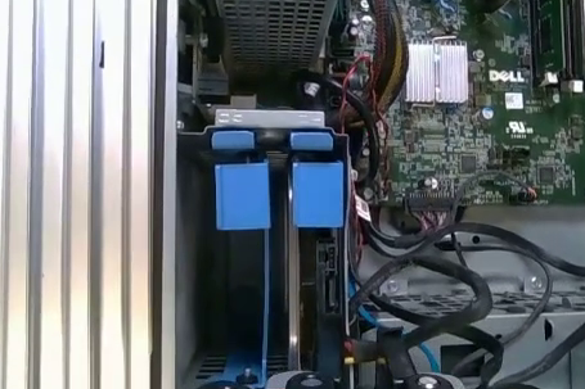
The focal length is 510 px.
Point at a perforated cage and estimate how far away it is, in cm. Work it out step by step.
Location: (277, 22)
Opposite edges: (223, 25), (326, 30)
Size in pixels = sqrt((326 - 223)^2 + (30 - 25)^2) = 103 px
True size ≈ 5.0 cm
Distance = focal length * true size / size in pixels = 510 * 5.0 / 103 = 24.8 cm
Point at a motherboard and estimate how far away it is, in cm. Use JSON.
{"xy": [557, 80], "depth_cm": 34.5}
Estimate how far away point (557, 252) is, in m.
0.366
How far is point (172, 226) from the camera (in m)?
0.184
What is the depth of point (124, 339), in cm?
34.5
